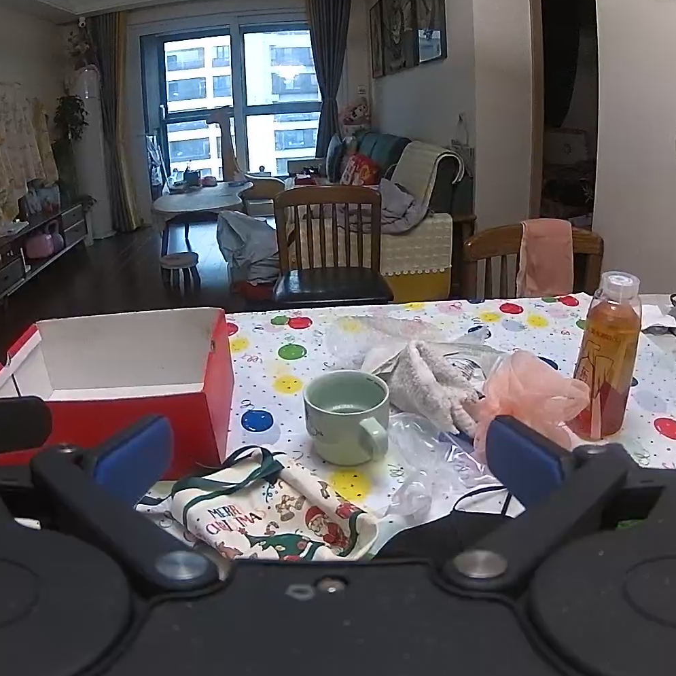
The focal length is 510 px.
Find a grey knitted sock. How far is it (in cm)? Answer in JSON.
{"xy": [426, 379], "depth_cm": 52.2}
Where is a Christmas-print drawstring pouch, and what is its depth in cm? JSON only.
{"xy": [276, 515], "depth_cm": 41.6}
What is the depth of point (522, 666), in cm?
3.9
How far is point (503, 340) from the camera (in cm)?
73.8
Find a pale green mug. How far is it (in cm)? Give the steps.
Location: (348, 416)
Edges: (305, 418), (388, 418)
Size in pixels = 388 - 305 = 83 px
Real size ~ 8.0 cm
Distance from the camera = focal length * real size / size in pixels = 510 * 8.0 / 83 = 49.2 cm
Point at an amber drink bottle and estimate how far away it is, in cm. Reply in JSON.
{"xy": [609, 359], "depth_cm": 46.4}
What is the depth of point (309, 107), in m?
4.876
